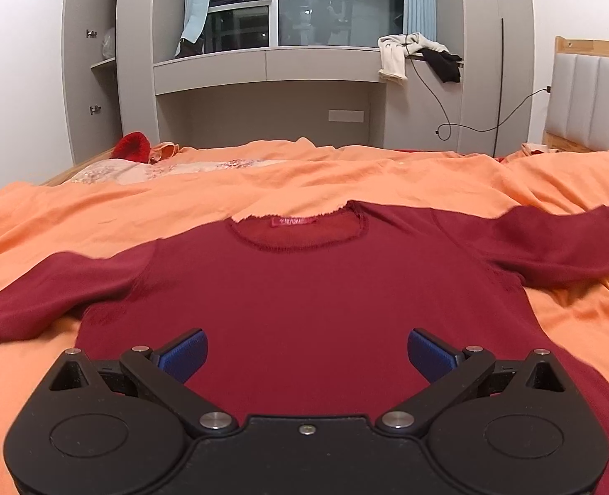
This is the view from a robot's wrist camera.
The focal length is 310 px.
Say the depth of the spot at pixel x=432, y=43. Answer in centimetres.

145.8 cm

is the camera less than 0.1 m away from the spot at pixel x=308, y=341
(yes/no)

no

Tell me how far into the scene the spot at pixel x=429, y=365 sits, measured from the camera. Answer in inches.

4.4 in

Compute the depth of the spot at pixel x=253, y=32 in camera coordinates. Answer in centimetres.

196.5 cm

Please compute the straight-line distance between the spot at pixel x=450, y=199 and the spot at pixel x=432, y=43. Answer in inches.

63.1 in

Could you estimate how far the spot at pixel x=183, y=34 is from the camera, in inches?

59.5 in

